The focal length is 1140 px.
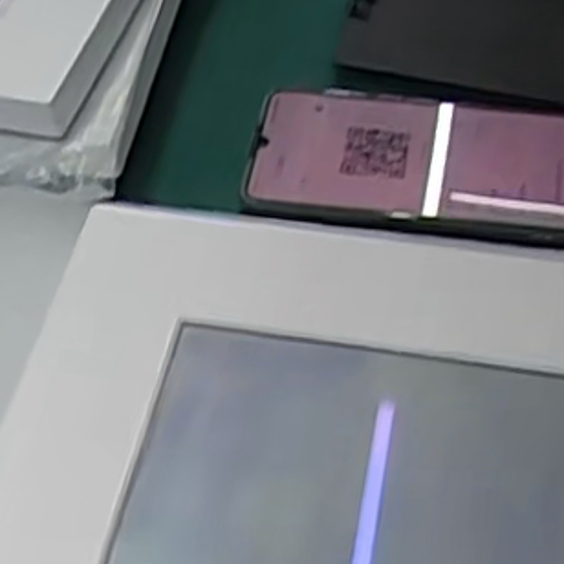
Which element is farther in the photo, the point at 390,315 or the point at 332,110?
the point at 332,110

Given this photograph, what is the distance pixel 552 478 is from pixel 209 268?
0.486 feet

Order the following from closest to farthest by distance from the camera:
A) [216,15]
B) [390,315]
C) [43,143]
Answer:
[390,315]
[43,143]
[216,15]

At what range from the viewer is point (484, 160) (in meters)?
0.484

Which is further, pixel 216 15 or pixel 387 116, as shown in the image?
pixel 216 15

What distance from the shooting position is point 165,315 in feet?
1.391

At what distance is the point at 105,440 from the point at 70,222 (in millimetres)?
105

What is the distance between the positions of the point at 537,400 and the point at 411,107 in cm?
16.9

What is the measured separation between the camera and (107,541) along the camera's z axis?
37.3cm

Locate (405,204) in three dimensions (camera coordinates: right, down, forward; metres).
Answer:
(0.052, -0.033, 0.481)

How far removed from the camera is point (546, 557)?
0.362m

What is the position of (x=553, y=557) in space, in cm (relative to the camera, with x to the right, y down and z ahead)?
(8.7, 8.8, 36.2)

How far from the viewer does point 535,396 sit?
15.62 inches

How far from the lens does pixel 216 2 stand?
1.886ft

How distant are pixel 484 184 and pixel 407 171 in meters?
0.033

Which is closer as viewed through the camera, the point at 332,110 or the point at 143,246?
the point at 143,246

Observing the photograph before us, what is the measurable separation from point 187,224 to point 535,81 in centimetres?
18.4

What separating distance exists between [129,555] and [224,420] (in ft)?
0.183

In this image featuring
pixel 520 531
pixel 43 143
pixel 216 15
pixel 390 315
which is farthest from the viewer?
pixel 216 15

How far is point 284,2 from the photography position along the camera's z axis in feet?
1.894

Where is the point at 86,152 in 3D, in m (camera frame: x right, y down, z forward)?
(-0.080, -0.053, 0.477)

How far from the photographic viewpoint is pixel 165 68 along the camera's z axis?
55.9cm

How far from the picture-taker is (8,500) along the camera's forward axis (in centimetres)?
38.7
